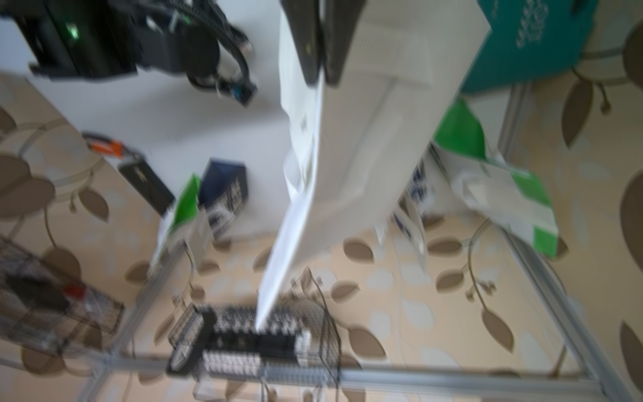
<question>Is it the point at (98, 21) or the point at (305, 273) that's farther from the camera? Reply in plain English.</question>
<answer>The point at (305, 273) is more distant.</answer>
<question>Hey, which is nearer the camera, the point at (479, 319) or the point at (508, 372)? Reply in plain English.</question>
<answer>The closer one is the point at (508, 372).</answer>
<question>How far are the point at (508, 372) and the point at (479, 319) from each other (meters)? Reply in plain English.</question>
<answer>0.098 meters</answer>
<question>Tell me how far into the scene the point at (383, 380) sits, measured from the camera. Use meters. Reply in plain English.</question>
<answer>Roughly 0.480 meters from the viewpoint.</answer>
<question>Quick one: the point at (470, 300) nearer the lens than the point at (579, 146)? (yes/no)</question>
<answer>No</answer>
